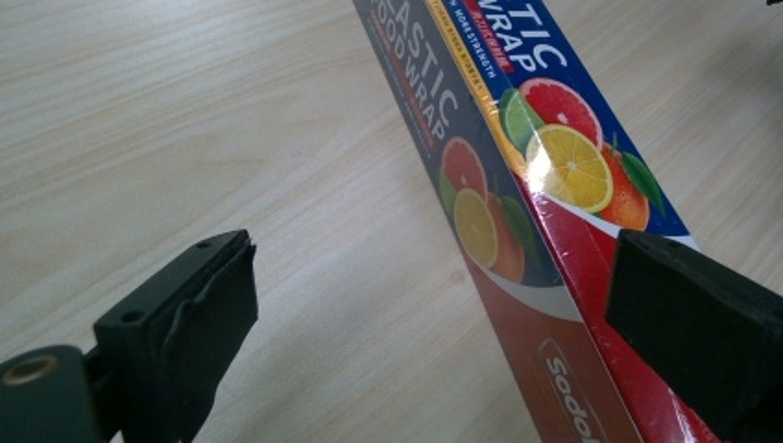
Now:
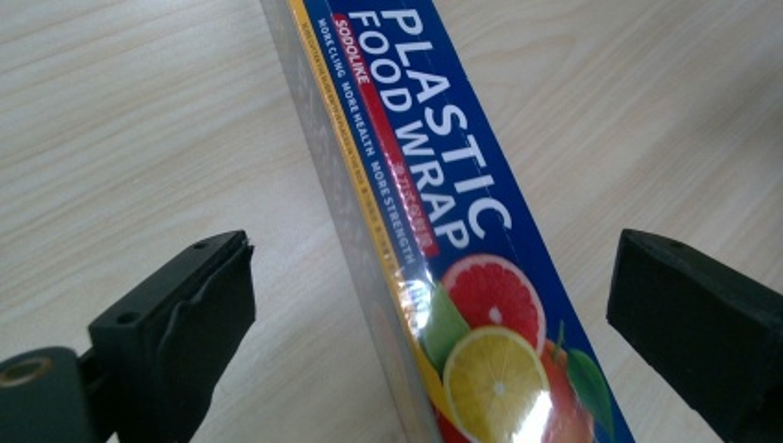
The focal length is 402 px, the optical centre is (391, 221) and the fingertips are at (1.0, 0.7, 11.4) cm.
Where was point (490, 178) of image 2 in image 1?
[547, 32]
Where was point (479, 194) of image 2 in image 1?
[538, 41]
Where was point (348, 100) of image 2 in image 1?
out of view
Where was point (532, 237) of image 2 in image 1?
[587, 79]
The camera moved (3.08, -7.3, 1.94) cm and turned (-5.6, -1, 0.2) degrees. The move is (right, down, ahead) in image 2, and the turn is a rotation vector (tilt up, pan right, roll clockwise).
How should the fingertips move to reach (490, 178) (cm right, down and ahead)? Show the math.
In image 1: (547, 32)
Lens distortion: small
Corrected for the turn = (547, 32) rotated by (5.6, 1, -0.2) degrees = (563, -21)
Shift in y = -21 - 178 = -199 px
Pixels from centre = -21 - 221 = -242 px
Depth = (focal length × move down - pixels from centre × move ahead) / shift = (402 × (-7.3) - (-242) × 1.94) / (-199) = (-2934.6 - (-469.48)) / (-199) = -2465.12 / (-199) = 12.4 cm
Right of the camera = (x - centre x) × depth / focal length = (490 - 391) × 12.4 / 402 = 3.1 cm
Down from the camera = (y - centre y) × depth / focal length = (178 - 221) × 12.4 / 402 = -1.3 cm
Offset = (right, down, depth) - fingertips = (3.1, -1.3, 12.4) - (1.0, 0.7, 11.4) = (2.1, -2.0, 1.0) cm
Between the fingers? no
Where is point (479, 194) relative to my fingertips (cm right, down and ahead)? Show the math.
In image 1: (538, 41)
Lens distortion: small
Corrected for the turn = (538, 41) rotated by (5.6, 1, -0.2) degrees = (553, -11)
Shift in y = -11 - 194 = -205 px
Pixels from centre = -11 - 221 = -232 px
Depth = (focal length × move down - pixels from centre × move ahead) / shift = (402 × (-7.3) - (-232) × 1.94) / (-205) = (-2934.6 - (-450.08)) / (-205) = -2484.52 / (-205) = 12.1 cm
Right of the camera = (x - centre x) × depth / focal length = (479 - 391) × 12.1 / 402 = 2.6 cm
Down from the camera = (y - centre y) × depth / focal length = (194 - 221) × 12.1 / 402 = -0.8 cm
Offset = (right, down, depth) - fingertips = (2.6, -0.8, 12.1) - (1.0, 0.7, 11.4) = (1.6, -1.5, 0.7) cm
Between the fingers? maybe
